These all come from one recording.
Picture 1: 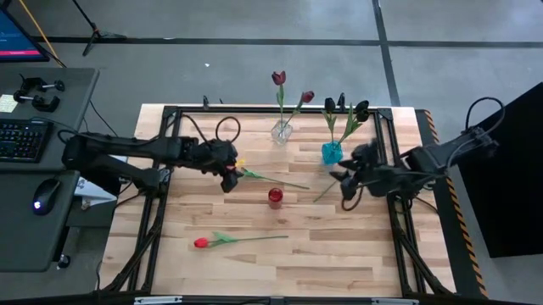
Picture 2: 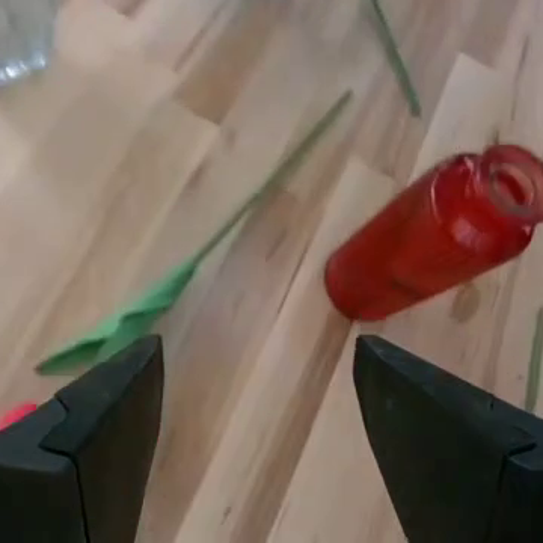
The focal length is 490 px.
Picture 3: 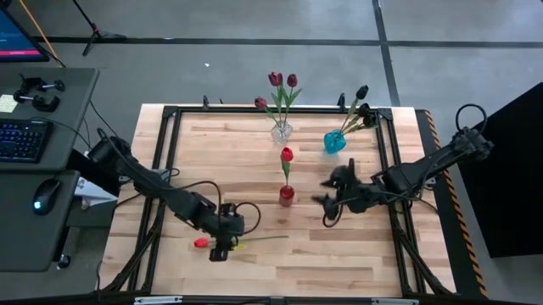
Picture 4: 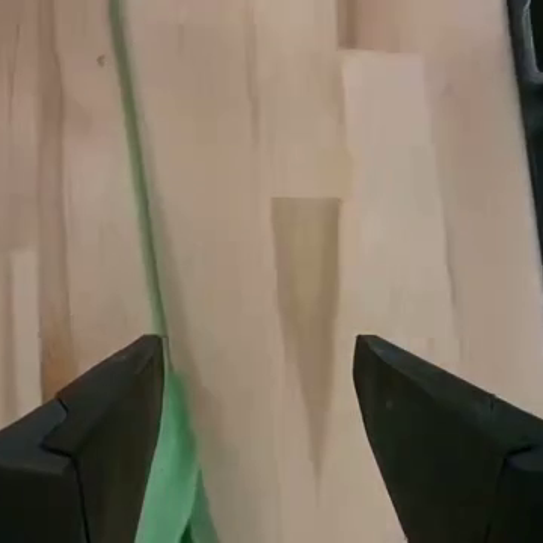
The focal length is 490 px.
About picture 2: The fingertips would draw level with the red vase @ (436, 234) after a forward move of 0.10 m.
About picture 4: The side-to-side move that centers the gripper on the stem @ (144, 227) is 0.04 m to the left.
